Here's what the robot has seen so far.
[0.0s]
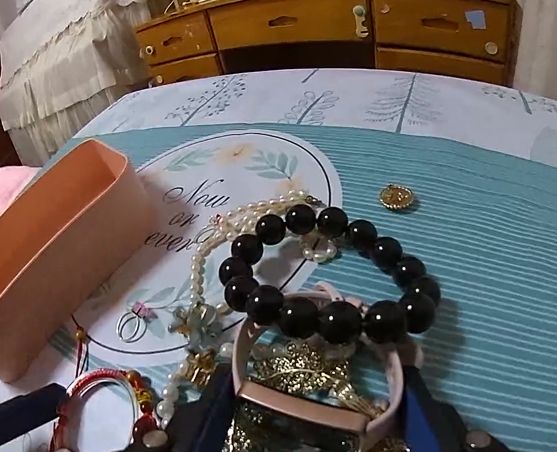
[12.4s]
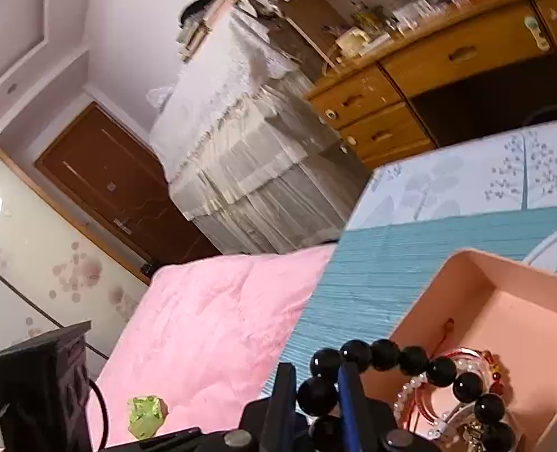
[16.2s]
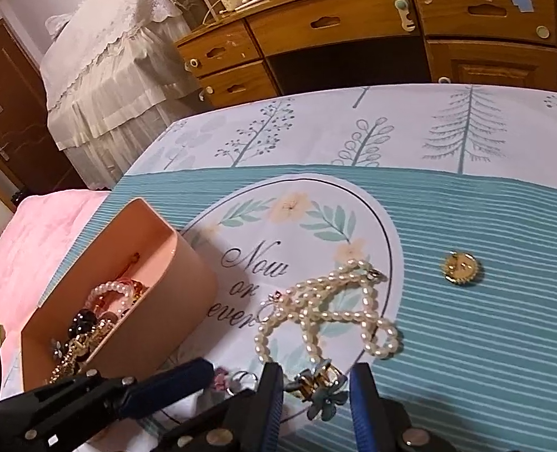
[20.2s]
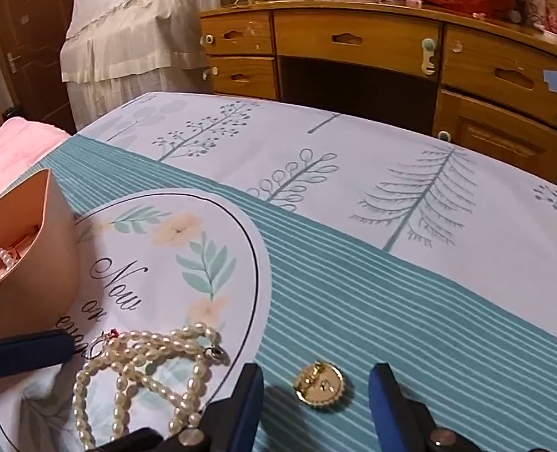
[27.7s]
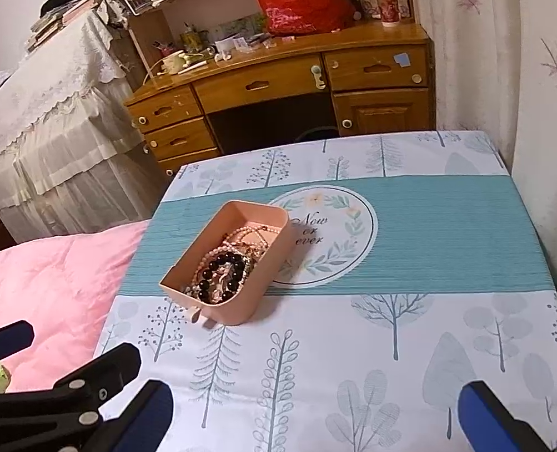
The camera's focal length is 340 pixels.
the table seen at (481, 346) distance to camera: 30.0 cm
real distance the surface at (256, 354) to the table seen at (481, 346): 26.0 cm
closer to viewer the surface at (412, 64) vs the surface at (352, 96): the surface at (412, 64)
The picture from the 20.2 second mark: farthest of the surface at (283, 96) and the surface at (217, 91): the surface at (217, 91)
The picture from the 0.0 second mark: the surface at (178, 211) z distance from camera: 22.3 cm
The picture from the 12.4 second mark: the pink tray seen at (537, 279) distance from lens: 16.0 cm
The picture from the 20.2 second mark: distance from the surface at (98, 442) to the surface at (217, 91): 125.5 cm
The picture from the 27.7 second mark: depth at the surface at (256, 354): 38.0 cm
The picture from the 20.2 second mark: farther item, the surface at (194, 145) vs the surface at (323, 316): the surface at (194, 145)
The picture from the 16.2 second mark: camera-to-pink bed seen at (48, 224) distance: 98.3 cm
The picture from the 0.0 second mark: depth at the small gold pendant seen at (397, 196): 18.0 cm
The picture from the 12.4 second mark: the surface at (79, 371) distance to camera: 13.6 cm
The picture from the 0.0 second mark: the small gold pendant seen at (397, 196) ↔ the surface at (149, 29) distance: 119.7 cm
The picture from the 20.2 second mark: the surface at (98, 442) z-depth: 11.0 cm
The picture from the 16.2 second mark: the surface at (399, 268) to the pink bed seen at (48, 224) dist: 118.5 cm
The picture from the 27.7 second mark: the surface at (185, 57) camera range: 124.1 cm
